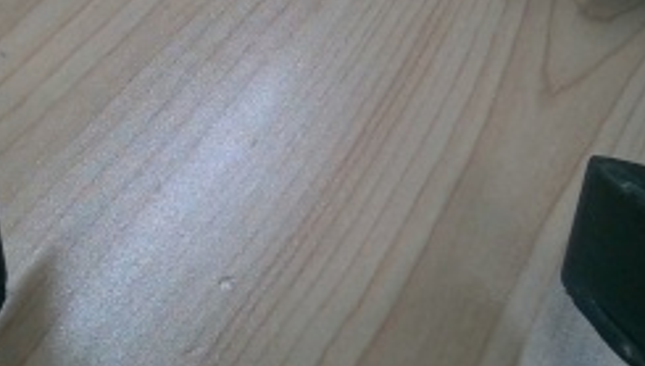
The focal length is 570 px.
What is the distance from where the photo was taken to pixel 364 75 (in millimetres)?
131

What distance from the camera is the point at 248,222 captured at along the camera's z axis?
4.31 inches

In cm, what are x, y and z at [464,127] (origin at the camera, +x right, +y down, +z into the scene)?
(3.0, -1.2, 12.8)

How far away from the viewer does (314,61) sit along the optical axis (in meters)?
0.130

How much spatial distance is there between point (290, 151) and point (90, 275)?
0.046 meters

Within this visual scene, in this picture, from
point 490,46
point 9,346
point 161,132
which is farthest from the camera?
point 490,46

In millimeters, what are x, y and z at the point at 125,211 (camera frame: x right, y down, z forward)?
(-38, 6, 106)

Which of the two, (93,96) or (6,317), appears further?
(93,96)

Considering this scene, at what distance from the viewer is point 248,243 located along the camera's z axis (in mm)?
108

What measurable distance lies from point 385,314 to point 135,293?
4.5 centimetres

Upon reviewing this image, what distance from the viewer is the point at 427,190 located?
11.9 centimetres

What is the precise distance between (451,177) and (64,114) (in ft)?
0.267

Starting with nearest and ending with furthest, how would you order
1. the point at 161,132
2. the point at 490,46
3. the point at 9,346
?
1. the point at 9,346
2. the point at 161,132
3. the point at 490,46

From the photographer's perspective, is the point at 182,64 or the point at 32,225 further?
the point at 182,64

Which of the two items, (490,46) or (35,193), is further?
(490,46)

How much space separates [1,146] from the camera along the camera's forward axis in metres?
0.108

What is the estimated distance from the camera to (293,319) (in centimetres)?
10.2

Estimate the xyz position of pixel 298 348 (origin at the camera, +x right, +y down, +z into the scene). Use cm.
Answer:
(-0.4, 2.9, 10.0)

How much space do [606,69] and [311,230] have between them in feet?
0.271

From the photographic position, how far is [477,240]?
0.116 metres

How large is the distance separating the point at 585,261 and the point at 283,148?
58 mm

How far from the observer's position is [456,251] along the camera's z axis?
0.114 m
